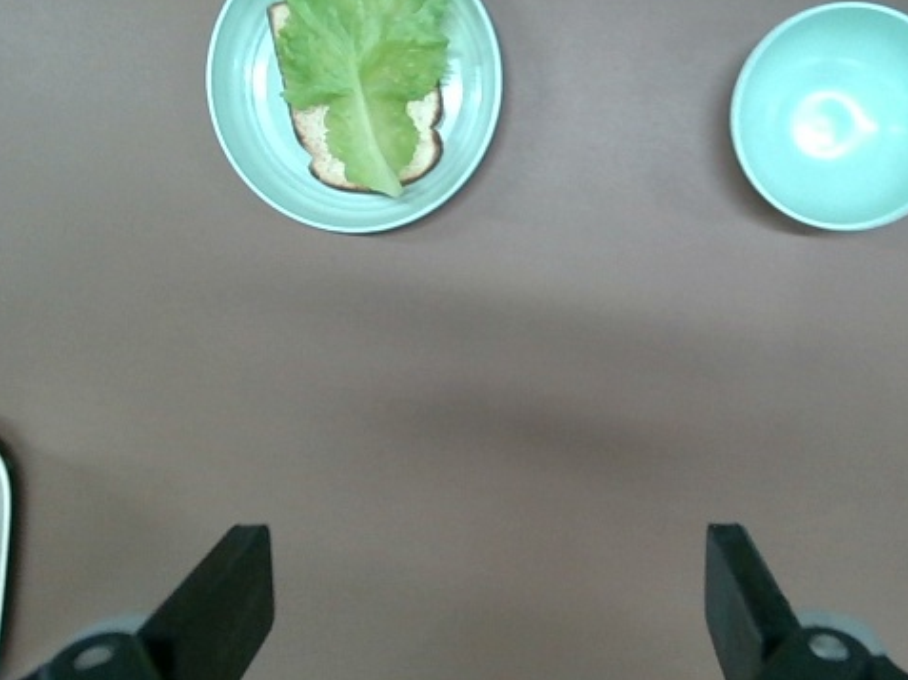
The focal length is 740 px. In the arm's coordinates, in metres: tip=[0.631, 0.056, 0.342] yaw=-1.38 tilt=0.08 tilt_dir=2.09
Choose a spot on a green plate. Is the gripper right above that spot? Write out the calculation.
Green plate: at (250, 115)
Where the gripper would land: (561, 293)
Gap right in the image ~ -0.212 m
Gap up in the image ~ 0.126 m
Image right, in the arm's axes = (cos(yaw), sin(yaw)) = (cos(-1.38), sin(-1.38)) = (0.190, -0.982)
Image up, in the arm's axes = (-sin(yaw), cos(yaw)) = (0.982, 0.190)
Move = gap right * image right + gap up * image up = -0.212 * (0.190, -0.982) + 0.126 * (0.982, 0.190) = (0.083, 0.232) m
Target = tip + move = (0.631, 0.056) + (0.083, 0.232) = (0.714, 0.288) m
Distance to move = sqrt(0.083**2 + 0.232**2) = 0.246 m
Lined up (within 0.02 m)? 0.246 >= 0.02, so no
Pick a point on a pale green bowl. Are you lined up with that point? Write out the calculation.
Pale green bowl: at (849, 96)
Where the gripper would land: (561, 293)
Gap right in the image ~ 0.188 m
Gap up in the image ~ 0.130 m
Image right, in the arm's axes = (cos(yaw), sin(yaw)) = (cos(-1.38), sin(-1.38)) = (0.190, -0.982)
Image up, in the arm's axes = (-sin(yaw), cos(yaw)) = (0.982, 0.190)
Move = gap right * image right + gap up * image up = 0.188 * (0.190, -0.982) + 0.130 * (0.982, 0.190) = (0.163, -0.160) m
Target = tip + move = (0.631, 0.056) + (0.163, -0.160) = (0.794, -0.104) m
Distance to move = sqrt(0.163**2 + (-0.160)**2) = 0.228 m
Lined up (within 0.02 m)? 0.228 >= 0.02, so no
